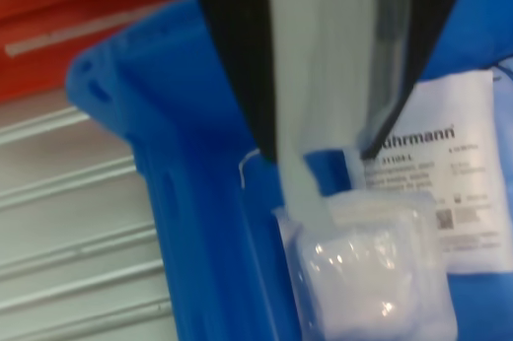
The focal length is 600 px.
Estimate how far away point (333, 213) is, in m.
0.26
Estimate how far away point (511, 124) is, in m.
0.30
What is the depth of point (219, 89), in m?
0.25
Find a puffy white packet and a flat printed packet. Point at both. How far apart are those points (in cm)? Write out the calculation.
Puffy white packet: pixel (367, 293), depth ~ 24.3 cm
Flat printed packet: pixel (461, 174), depth ~ 26.0 cm
Difference across the image ~ 6.4 cm
Depth difference = 26.0 - 24.3 = 1.7 cm
Straight-line distance = sqrt(difference across the image**2 + depth difference**2) = sqrt(6.4**2 + 1.7**2) = 6.6 cm
